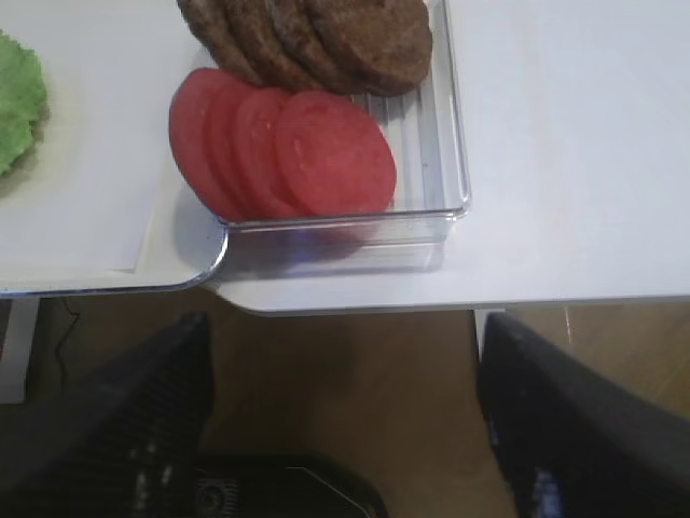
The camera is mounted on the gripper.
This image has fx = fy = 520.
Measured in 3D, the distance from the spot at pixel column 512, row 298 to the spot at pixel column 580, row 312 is 89.5 cm.
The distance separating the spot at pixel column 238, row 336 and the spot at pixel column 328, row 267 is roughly 86.1 cm.
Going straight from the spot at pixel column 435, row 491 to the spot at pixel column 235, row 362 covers 46.8 cm.
